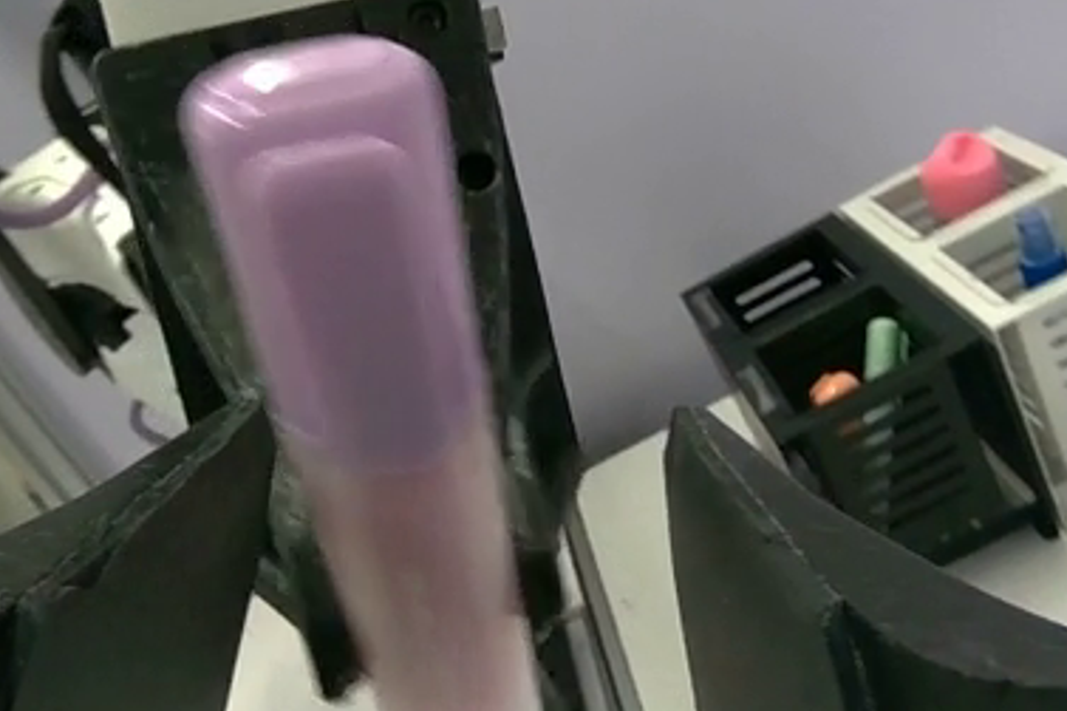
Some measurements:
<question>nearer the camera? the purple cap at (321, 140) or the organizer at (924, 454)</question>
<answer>purple cap</answer>
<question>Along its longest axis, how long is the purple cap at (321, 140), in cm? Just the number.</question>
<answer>4.7</answer>
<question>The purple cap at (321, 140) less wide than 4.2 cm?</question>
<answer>Yes</answer>
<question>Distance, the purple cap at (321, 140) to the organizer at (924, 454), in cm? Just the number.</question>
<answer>50.4</answer>
